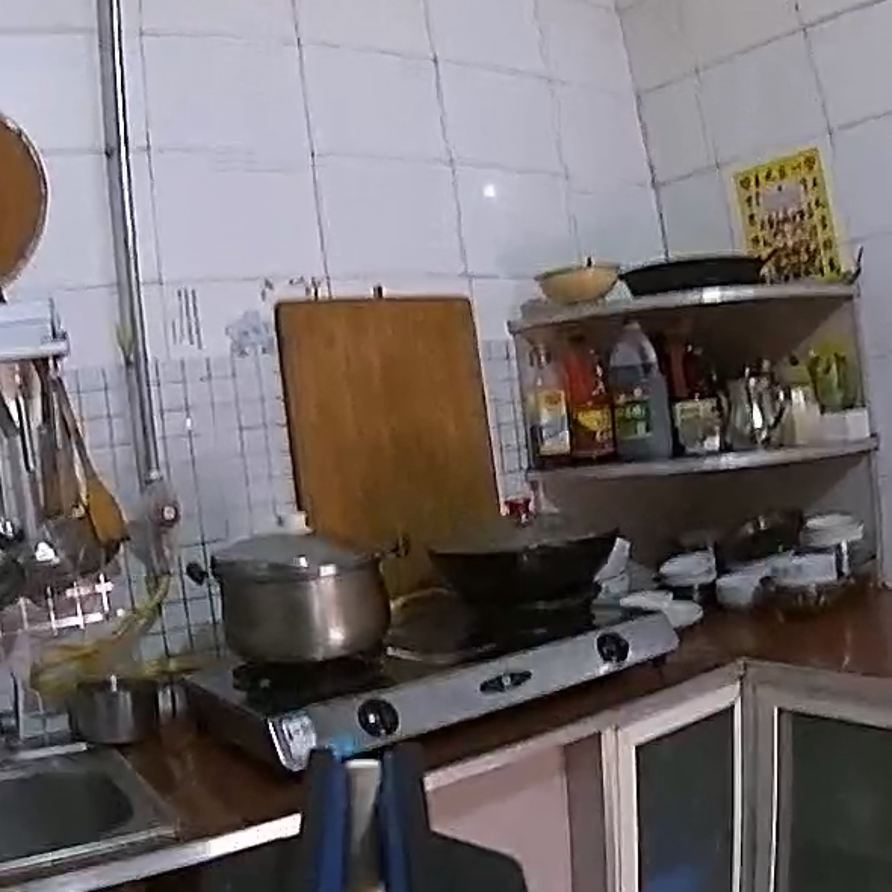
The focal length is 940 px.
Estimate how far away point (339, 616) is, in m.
1.272
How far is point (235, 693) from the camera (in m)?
1.264
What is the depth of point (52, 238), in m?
1.463
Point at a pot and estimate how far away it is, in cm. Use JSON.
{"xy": [298, 596], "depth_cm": 125.9}
